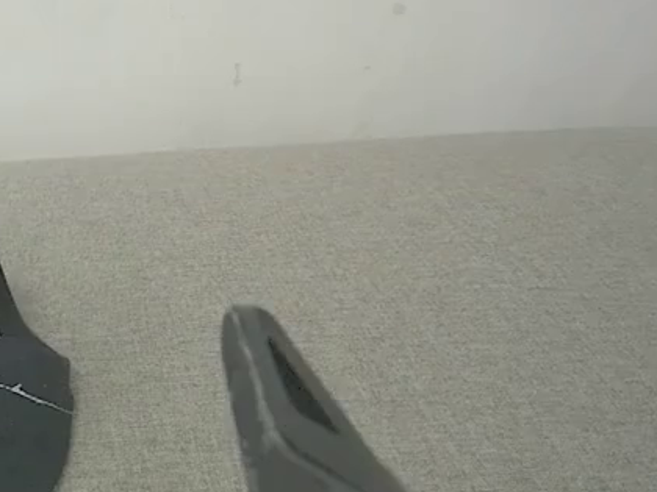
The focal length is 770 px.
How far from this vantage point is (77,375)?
0.300 metres

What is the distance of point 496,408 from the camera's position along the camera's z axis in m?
0.316

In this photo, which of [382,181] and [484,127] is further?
[484,127]

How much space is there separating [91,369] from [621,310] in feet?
0.735

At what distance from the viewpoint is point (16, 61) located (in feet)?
1.752

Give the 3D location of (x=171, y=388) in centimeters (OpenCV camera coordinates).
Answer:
(-6.0, 5.6, 30.1)

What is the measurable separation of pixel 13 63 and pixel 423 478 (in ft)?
1.373

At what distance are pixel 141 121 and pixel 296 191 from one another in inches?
8.57

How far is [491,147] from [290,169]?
12.0 cm

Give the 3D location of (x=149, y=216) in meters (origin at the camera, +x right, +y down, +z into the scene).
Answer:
(-0.093, -0.015, 0.404)

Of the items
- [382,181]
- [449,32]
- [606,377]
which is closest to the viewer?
[606,377]

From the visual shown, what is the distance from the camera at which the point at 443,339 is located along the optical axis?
34.3 centimetres

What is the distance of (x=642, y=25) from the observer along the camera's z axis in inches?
27.54

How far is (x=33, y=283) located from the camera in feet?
1.138

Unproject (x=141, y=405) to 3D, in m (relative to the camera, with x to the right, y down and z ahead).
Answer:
(-0.070, 0.062, 0.292)

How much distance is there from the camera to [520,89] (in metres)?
0.699

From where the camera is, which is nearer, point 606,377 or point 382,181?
point 606,377

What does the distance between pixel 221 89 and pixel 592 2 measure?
0.294m

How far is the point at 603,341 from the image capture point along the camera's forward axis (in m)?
0.353

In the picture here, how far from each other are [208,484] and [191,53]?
0.391 meters

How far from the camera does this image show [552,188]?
45.6 cm

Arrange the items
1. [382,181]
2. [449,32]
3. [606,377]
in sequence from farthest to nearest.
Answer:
[449,32] > [382,181] > [606,377]
